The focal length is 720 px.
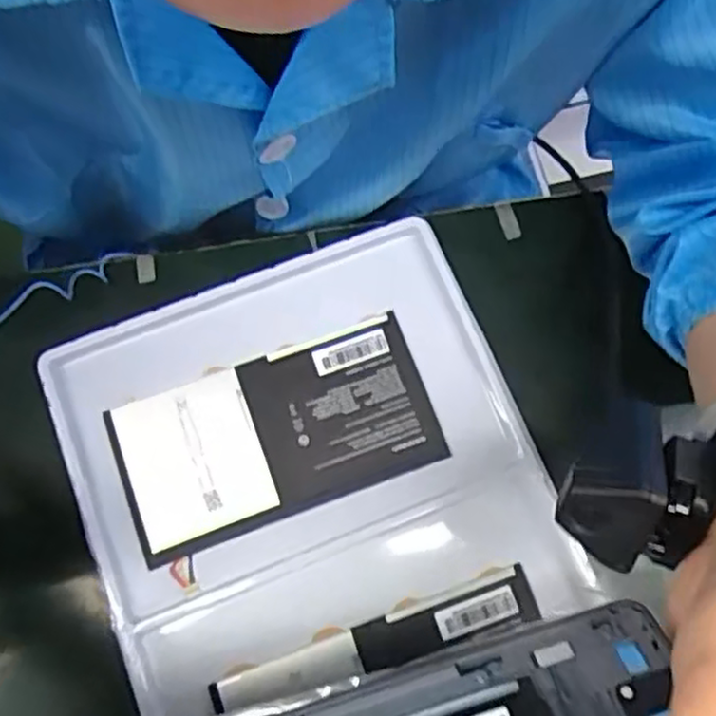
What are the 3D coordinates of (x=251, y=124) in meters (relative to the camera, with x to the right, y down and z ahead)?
(-0.046, -0.100, 0.306)

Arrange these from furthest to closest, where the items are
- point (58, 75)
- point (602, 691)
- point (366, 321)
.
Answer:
point (366, 321) → point (58, 75) → point (602, 691)

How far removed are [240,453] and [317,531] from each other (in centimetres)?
6.0

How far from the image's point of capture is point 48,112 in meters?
0.323

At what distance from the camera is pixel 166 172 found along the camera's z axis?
0.361 metres

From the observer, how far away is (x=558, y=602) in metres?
0.377

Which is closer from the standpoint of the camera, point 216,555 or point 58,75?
point 58,75

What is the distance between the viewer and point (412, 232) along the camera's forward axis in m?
0.427

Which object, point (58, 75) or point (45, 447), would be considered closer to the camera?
point (58, 75)

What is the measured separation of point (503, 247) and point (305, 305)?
129mm

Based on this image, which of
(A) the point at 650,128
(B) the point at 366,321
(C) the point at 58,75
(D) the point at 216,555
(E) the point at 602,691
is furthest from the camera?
(B) the point at 366,321

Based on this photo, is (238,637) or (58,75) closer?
(58,75)

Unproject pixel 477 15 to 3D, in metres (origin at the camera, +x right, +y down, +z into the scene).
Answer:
(0.048, -0.139, 0.291)

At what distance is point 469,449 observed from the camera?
1.306ft

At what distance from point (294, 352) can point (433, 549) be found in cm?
13.5

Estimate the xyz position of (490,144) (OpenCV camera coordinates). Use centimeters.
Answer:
(7.1, -11.5, 38.5)

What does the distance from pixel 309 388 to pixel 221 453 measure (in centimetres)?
6.0

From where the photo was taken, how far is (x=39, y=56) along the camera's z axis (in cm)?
28.8

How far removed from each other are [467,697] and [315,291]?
25.5 cm

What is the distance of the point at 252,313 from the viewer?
414 mm

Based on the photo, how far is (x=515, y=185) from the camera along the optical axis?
0.622 metres

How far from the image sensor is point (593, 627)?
0.230 m

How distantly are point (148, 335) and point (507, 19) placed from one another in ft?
0.813
